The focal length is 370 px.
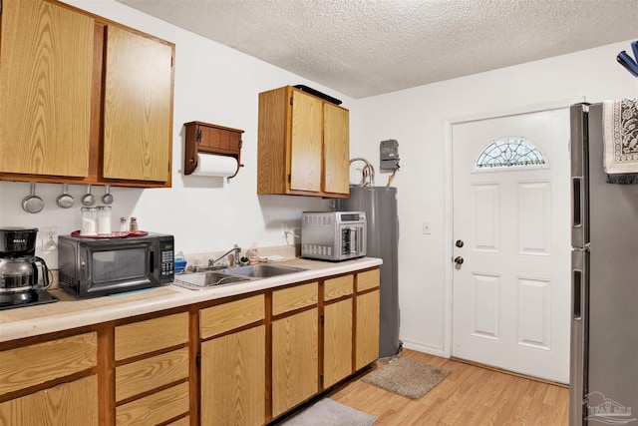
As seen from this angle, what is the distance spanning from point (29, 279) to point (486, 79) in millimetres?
3408

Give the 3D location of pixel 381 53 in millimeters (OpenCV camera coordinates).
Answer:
(470, -1203, 2818)

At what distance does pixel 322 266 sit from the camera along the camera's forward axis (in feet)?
8.76

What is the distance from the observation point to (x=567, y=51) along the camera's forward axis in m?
2.74

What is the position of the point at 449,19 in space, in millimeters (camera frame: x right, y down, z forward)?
(799, -1188, 2295)

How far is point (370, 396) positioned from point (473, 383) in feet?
2.77

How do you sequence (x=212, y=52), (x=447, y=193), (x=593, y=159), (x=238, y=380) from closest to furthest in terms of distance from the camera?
1. (x=593, y=159)
2. (x=238, y=380)
3. (x=212, y=52)
4. (x=447, y=193)

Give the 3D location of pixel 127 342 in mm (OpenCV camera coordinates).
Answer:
(-800, 540, 1558)

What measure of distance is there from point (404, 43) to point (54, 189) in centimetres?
234

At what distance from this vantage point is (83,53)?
1733 millimetres

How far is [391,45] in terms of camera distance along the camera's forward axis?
8.77ft

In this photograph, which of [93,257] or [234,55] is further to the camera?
[234,55]

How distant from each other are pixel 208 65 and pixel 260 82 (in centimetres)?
48

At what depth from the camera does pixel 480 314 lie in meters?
3.22

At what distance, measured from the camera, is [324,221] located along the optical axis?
2.95 meters

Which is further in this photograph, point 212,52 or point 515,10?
point 212,52

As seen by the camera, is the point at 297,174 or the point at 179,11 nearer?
the point at 179,11

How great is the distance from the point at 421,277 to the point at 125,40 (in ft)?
9.65

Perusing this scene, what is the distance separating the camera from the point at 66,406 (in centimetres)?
139

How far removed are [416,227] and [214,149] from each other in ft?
6.64

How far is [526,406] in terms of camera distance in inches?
99.2

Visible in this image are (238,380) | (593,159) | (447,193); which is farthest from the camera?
(447,193)

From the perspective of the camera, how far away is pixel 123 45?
1878mm
